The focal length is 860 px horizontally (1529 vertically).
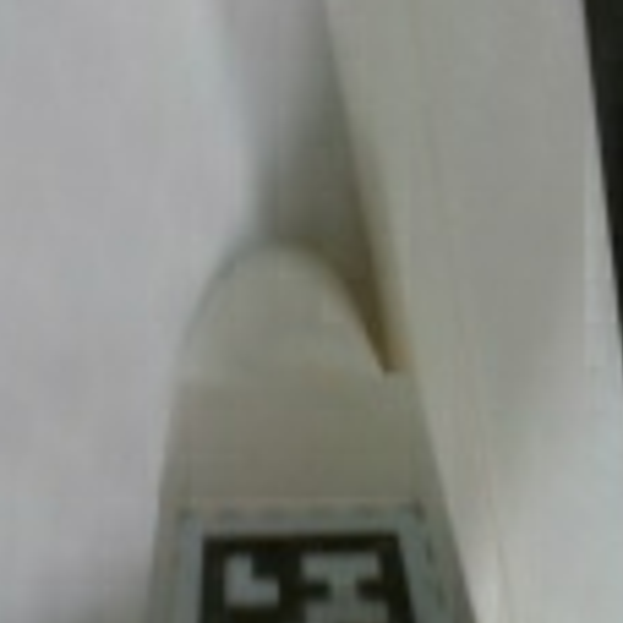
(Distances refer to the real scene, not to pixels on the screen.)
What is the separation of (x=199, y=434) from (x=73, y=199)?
0.160ft

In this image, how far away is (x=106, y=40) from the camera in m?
0.125

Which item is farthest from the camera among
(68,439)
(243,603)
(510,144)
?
(68,439)

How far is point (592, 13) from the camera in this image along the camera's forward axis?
140 mm

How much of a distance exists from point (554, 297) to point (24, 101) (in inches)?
3.00

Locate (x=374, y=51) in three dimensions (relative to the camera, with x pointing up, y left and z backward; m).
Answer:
(0.018, -0.008, -0.107)

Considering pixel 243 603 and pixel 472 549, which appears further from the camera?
pixel 472 549

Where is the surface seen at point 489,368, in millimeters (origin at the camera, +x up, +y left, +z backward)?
(-4, -24, -118)

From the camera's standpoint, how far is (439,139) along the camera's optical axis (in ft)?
0.363

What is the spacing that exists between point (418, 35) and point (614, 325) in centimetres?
3.6

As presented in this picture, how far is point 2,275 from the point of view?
0.418 feet

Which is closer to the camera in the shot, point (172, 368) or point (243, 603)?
point (243, 603)

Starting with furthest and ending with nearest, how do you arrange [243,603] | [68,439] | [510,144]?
[68,439], [510,144], [243,603]

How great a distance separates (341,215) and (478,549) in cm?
3.5

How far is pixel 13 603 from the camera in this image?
136mm

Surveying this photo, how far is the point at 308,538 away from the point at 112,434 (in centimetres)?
6.4

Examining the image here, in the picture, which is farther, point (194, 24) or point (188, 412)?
point (194, 24)

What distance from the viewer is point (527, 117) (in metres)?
0.112

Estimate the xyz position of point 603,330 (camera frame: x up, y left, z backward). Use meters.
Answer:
(-0.001, -0.039, -0.119)

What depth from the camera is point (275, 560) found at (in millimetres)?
77

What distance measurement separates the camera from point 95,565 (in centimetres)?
13.8

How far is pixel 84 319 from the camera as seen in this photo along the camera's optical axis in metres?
0.131

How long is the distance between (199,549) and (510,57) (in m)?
0.057
